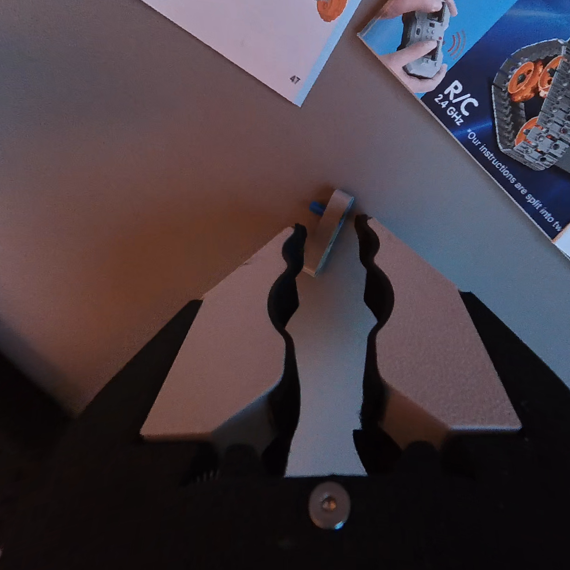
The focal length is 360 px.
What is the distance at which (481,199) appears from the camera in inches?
5.04

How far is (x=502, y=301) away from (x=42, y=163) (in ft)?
0.788

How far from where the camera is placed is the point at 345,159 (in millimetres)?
145

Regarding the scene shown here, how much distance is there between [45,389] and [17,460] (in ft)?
0.123

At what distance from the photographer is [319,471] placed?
0.184m

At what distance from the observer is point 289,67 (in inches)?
5.70

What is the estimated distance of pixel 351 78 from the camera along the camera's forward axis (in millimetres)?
137

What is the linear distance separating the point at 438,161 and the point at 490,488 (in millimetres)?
118

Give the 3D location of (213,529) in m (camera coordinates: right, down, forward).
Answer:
(-0.009, 0.032, 0.053)

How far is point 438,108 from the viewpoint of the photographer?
4.86 inches

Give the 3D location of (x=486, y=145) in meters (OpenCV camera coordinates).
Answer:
(0.077, -0.054, 0.121)

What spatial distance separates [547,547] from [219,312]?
76 mm

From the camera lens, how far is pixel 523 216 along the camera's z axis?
0.124 metres

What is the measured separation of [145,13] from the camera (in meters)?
0.166

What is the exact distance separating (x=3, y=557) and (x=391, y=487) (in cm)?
5.4

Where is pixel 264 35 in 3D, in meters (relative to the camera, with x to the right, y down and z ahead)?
(-0.008, -0.107, 0.146)

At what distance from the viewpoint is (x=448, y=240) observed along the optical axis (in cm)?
13.6
